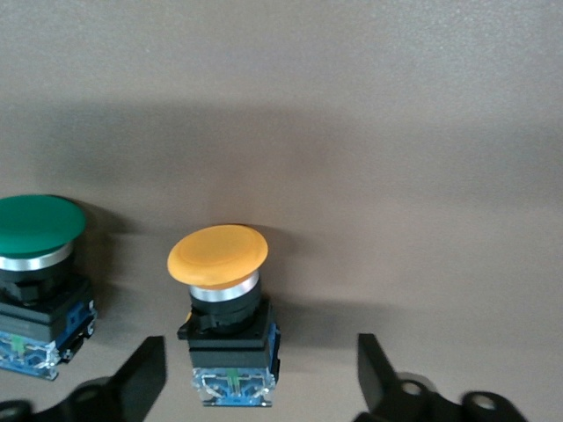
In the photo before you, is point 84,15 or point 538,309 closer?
point 84,15

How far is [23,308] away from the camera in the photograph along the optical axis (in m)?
0.139

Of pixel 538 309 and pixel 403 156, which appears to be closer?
pixel 403 156

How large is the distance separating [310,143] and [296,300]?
2.94 inches

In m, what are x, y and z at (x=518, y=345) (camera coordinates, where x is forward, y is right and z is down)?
(0.164, 0.114, 0.064)

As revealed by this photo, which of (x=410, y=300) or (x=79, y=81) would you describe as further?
(x=410, y=300)

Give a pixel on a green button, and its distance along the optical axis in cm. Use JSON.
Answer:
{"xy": [34, 273], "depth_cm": 13.5}

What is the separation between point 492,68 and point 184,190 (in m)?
0.127

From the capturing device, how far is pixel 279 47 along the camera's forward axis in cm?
12.2

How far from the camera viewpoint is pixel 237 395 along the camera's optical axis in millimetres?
149

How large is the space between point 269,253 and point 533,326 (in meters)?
0.129

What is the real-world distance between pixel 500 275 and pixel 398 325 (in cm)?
5.1

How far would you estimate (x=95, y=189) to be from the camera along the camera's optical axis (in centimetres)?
14.8

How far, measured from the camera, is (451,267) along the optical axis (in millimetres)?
151

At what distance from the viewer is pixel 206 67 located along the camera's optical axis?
4.98 inches

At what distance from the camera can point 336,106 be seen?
12.9 centimetres

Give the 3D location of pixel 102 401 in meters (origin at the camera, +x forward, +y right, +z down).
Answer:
(0.102, -0.055, 0.056)

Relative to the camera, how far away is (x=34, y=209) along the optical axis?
0.139m
